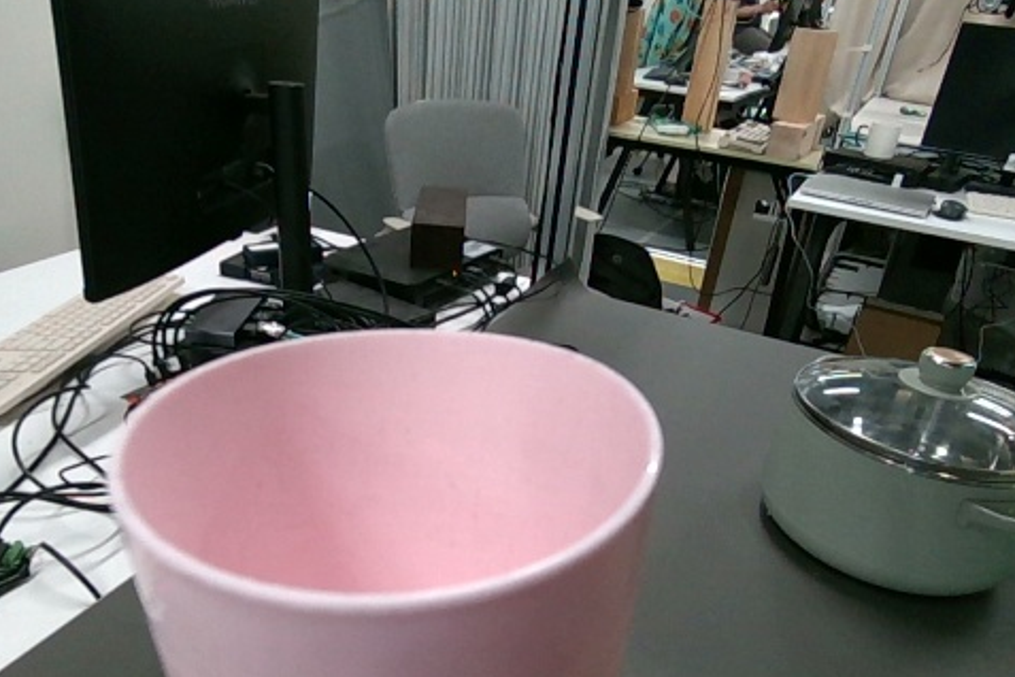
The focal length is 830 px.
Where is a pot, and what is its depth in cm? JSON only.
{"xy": [924, 471], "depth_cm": 65.9}
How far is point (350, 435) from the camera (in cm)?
13.8
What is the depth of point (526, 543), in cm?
14.3
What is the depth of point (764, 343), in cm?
121.8
